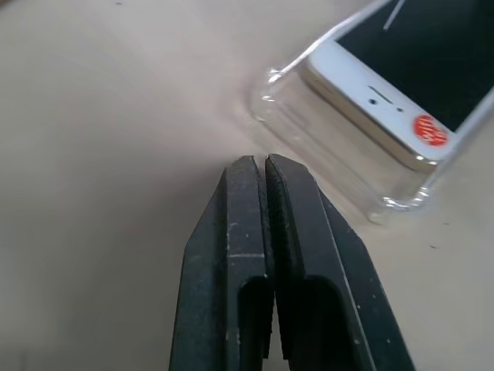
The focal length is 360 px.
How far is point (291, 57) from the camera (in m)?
0.13
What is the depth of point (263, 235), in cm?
6.5
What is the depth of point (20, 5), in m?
0.12
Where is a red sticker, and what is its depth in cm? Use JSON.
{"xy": [429, 134], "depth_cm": 11.4}
